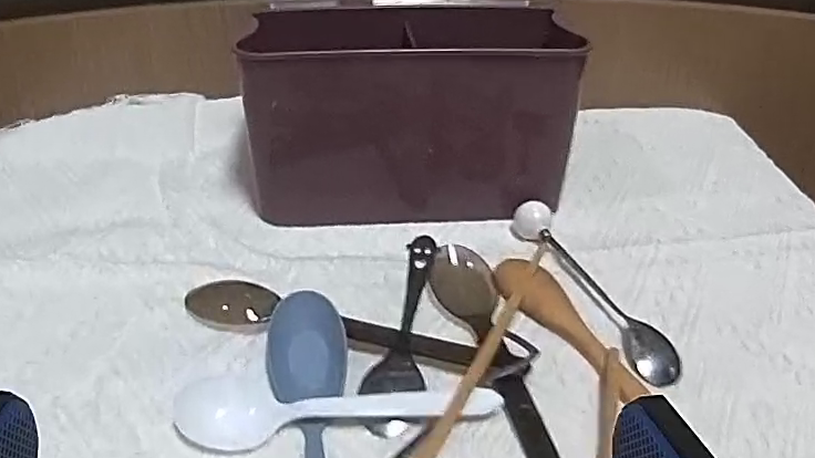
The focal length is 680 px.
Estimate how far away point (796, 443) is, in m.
0.23
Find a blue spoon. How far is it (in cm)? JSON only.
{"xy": [305, 346], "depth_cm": 27.6}
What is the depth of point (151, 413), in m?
0.27
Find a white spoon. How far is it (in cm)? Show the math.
Pixel: (224, 412)
Opposite edges: (173, 414), (440, 414)
Size in the image = 440 - 173 = 267 px
Physical size ~ 10.7 cm
Depth = focal length * physical size / size in the image = 680 * 10.7 / 267 = 27.3 cm
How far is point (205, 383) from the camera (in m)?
0.28
